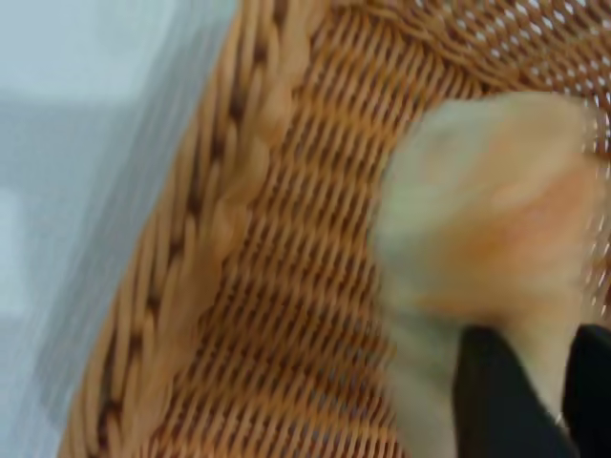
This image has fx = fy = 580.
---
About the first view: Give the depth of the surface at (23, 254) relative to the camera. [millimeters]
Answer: 216 millimeters
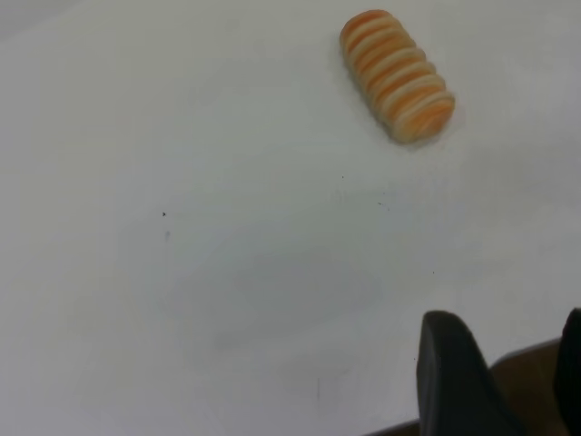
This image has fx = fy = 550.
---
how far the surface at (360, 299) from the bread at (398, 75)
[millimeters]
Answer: 198 millimeters
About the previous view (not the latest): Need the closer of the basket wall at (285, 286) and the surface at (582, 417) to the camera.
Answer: the surface at (582, 417)
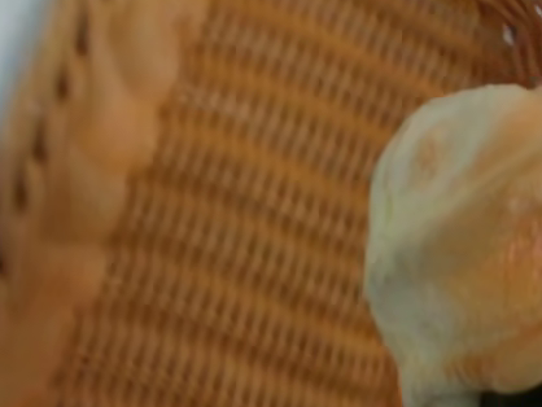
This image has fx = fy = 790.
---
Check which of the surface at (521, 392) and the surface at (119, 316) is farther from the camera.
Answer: the surface at (119, 316)
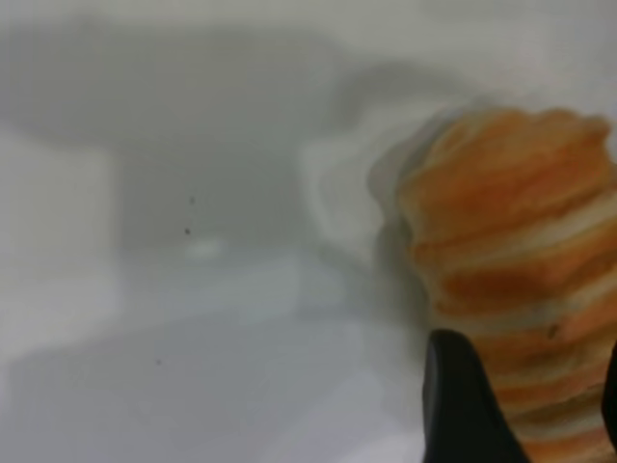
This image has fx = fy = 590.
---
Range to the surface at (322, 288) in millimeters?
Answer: 171 millimeters
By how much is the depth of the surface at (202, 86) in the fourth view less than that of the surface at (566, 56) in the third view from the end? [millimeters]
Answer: 364 millimeters
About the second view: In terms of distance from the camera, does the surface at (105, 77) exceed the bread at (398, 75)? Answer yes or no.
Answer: yes
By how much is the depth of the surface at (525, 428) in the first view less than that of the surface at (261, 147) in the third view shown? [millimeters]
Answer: 196 millimeters
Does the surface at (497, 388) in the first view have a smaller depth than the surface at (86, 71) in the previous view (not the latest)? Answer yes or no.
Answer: yes
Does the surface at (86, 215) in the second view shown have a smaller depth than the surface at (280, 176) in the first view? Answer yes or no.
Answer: no
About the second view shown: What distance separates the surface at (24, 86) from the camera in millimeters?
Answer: 602 millimeters
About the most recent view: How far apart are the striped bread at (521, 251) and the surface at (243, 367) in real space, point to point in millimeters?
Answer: 82 millimeters
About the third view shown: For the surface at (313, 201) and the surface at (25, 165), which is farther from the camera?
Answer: the surface at (313, 201)
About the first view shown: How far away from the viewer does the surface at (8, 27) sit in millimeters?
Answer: 209 millimeters
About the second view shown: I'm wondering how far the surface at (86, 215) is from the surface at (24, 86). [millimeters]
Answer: 191 millimeters
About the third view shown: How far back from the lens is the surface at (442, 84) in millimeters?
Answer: 312 millimeters
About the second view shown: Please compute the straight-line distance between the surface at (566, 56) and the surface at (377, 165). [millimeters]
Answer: 206 millimeters
